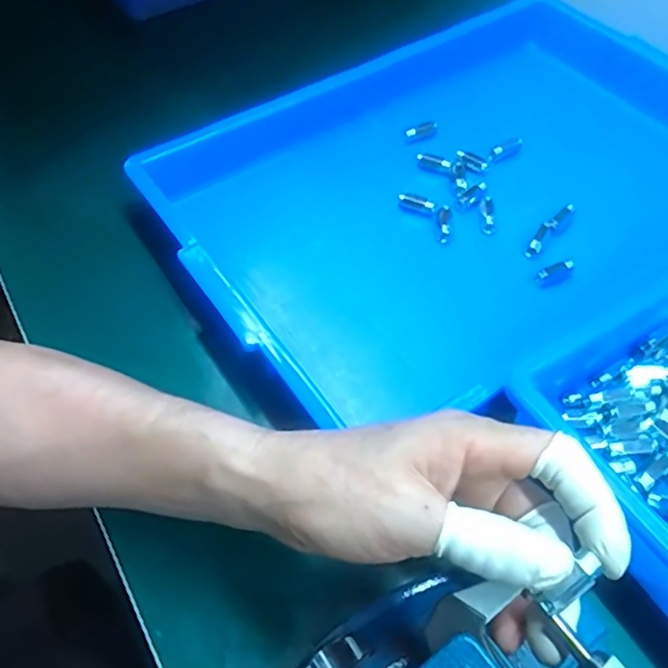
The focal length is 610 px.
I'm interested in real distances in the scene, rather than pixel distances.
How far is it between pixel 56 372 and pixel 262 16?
557 millimetres

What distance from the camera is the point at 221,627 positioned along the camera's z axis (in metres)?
0.303

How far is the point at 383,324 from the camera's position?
1.322 ft

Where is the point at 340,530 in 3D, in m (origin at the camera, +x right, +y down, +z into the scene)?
(0.003, 0.074, 0.228)

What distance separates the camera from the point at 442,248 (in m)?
0.435

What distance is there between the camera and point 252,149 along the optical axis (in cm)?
47.7

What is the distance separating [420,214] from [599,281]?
13.2cm

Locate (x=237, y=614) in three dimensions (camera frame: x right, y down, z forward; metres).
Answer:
(-0.049, 0.142, 0.307)

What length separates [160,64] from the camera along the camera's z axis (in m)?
0.680

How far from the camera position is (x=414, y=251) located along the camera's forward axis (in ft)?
1.436

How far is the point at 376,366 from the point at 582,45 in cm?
36.9

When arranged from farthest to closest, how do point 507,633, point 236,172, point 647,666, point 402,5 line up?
point 402,5 → point 236,172 → point 647,666 → point 507,633

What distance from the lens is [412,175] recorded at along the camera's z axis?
475 millimetres

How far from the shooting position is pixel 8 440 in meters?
0.288

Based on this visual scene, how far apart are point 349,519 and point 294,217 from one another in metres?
0.286

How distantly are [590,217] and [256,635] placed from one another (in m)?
0.351

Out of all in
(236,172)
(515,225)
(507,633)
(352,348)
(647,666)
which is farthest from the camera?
(236,172)

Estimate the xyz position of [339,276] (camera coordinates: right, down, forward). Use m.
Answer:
(0.004, -0.041, 0.430)

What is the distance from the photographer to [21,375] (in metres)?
0.304

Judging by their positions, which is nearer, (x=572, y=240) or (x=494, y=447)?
(x=494, y=447)

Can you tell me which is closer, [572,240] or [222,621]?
[222,621]

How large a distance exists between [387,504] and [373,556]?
2.2cm

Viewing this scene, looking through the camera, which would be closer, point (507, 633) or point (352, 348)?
point (507, 633)
